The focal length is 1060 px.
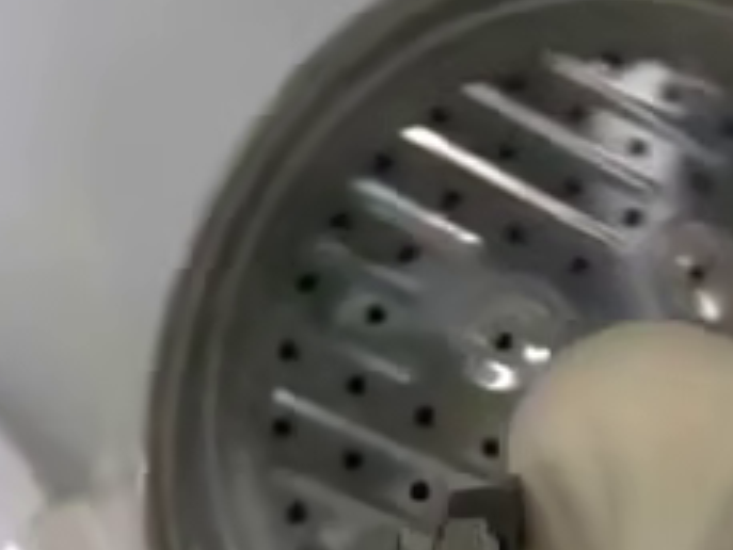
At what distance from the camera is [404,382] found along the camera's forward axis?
0.360 m

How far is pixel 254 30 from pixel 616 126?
209mm

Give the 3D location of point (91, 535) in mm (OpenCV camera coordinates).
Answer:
(-72, 71, 310)

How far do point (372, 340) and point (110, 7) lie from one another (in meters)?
0.234

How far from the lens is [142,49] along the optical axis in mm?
507

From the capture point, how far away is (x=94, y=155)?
50.7cm

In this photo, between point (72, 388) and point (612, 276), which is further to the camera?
point (72, 388)

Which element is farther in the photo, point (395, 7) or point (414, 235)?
point (414, 235)

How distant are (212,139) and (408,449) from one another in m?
0.206

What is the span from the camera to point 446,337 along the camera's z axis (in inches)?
14.10

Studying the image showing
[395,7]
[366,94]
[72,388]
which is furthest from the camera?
[72,388]

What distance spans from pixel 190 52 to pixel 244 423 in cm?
21.4

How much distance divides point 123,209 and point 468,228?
0.672 ft

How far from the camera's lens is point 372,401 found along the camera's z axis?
0.361 m

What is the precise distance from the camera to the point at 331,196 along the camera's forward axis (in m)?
0.356

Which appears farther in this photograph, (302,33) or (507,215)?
(302,33)

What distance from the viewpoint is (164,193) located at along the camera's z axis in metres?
0.506

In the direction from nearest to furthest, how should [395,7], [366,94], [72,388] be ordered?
1. [395,7]
2. [366,94]
3. [72,388]

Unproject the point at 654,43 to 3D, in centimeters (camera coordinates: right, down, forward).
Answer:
(10.0, -8.1, 35.7)

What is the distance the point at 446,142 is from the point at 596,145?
2.05 inches

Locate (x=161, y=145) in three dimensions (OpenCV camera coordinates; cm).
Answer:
(-8.8, -5.8, 50.6)

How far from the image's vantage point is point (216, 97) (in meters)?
0.507

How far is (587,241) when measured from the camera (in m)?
0.358
